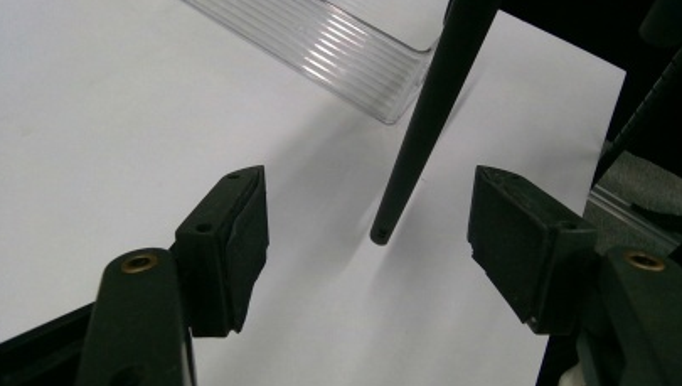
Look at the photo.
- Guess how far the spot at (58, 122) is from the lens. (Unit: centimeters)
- 25.2 cm
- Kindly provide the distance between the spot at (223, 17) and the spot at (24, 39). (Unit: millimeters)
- 151 mm
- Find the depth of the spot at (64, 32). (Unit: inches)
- 11.6 in
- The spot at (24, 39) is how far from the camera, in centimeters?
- 28.4 cm
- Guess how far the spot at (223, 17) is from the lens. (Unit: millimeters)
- 335 mm
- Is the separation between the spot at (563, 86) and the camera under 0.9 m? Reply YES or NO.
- YES
